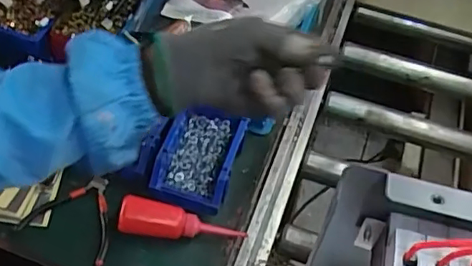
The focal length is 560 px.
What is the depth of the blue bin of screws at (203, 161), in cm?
79.9
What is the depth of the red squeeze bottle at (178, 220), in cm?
74.3
